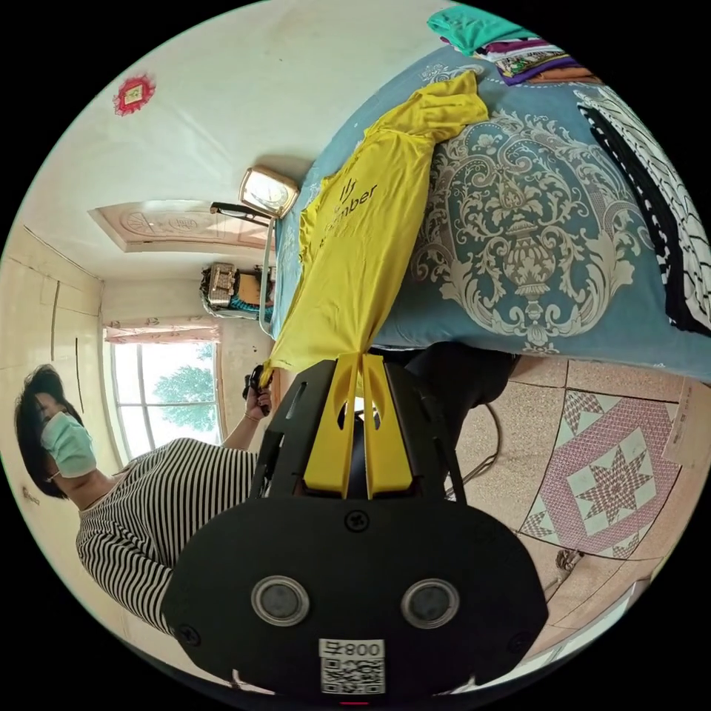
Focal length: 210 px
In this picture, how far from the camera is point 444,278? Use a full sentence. The z-distance from the camera to point 444,278 is 0.35 m.
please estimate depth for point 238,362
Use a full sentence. The depth at point 238,362 is 3.68 m.
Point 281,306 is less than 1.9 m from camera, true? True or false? True
